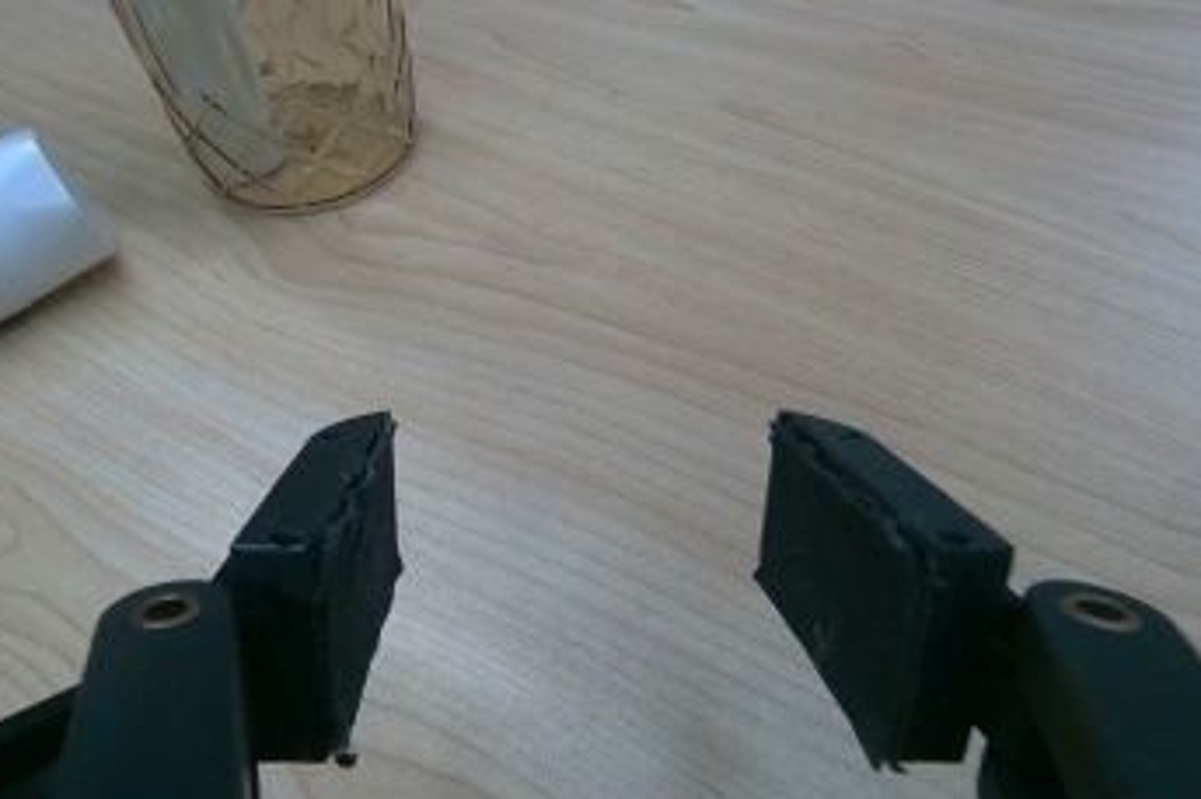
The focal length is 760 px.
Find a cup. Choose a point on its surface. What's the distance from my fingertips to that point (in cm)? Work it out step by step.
Where the fingertips would meet: pixel (578, 462), depth ≈ 11.2 cm
Cup: pixel (281, 75), depth ≈ 19.8 cm
Forward = object depth − fingertip depth = 19.8 − 11.2 = 8.6 cm
Right of the fingertips ≈ -7.1 cm
Down from the fingertips ≈ -9.6 cm
Total distance = √(forward² + right² + down²) = √(8.6² + (-7.1)² + (-9.6)²) = 14.7 cm
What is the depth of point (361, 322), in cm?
19.9
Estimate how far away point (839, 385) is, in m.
0.180
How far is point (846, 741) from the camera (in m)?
0.134
